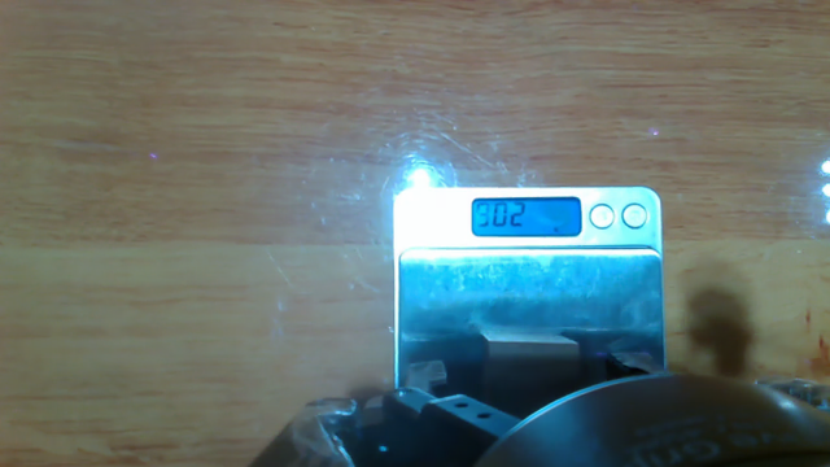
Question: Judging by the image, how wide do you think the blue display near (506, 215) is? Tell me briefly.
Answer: The blue display near (506, 215): about 1.5 cm.

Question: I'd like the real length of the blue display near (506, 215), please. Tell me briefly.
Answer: Estimated 4.3 cm.

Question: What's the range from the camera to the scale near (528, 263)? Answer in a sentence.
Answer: It's 22.9 cm away.

